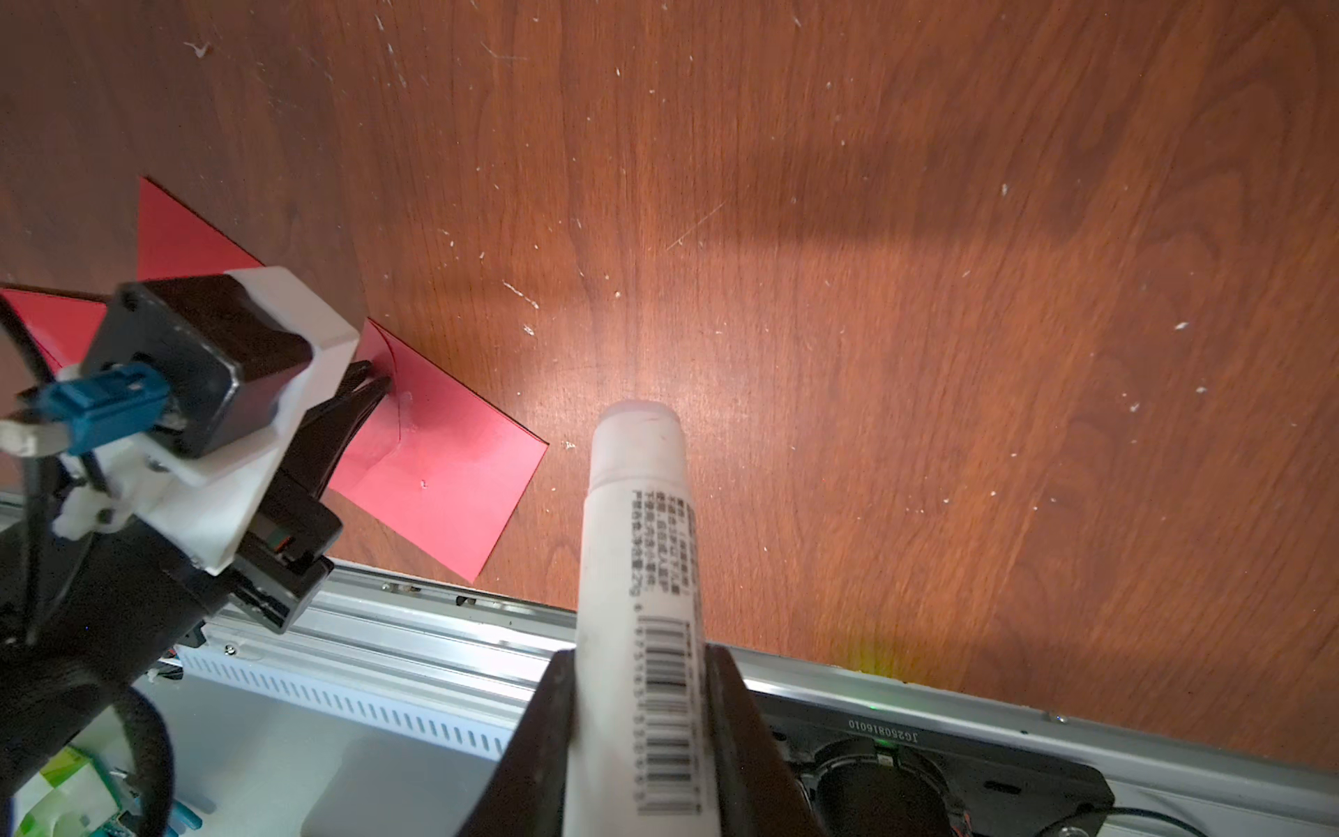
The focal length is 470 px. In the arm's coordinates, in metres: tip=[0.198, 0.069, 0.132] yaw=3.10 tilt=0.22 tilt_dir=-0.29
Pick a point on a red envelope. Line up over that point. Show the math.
Red envelope: at (439, 463)
Going straight down, the gripper lands at: (709, 419)
Error right in the picture ~ -0.142 m
Error up in the picture ~ -0.042 m
Picture right, in the arm's axes = (cos(yaw), sin(yaw)) = (cos(3.10), sin(3.10)) = (-0.999, 0.042)
Picture up, in the arm's axes = (-sin(yaw), cos(yaw)) = (-0.042, -0.999)
Move = error right * picture right + error up * picture up = -0.142 * (-0.999, 0.042) + (-0.042) * (-0.042, -0.999) = (0.144, 0.036) m
Goal = tip + move = (0.198, 0.069) + (0.144, 0.036) = (0.342, 0.105) m
Length of the move = sqrt(0.144**2 + 0.036**2) = 0.148 m
Already lined up (within 0.02 m)? 0.148 >= 0.02, so no
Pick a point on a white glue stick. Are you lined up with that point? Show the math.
White glue stick: at (639, 751)
Going straight down, the gripper lands at: (709, 419)
Error right in the picture ~ 0.003 m
Error up in the picture ~ 0.015 m, ignoring height (the point only appears below the landing spot because of the viewpoint)
Picture right, in the arm's axes = (cos(yaw), sin(yaw)) = (cos(3.10), sin(3.10)) = (-0.999, 0.042)
Picture up, in the arm's axes = (-sin(yaw), cos(yaw)) = (-0.042, -0.999)
Move = error right * picture right + error up * picture up = 0.003 * (-0.999, 0.042) + 0.015 * (-0.042, -0.999) = (-0.004, -0.015) m
Goal = tip + move = (0.198, 0.069) + (-0.004, -0.015) = (0.194, 0.054) m
Length of the move = sqrt((-0.004)**2 + (-0.015)**2) = 0.016 m
Lined up (within 0.02 m)? 0.016 < 0.02, so yes
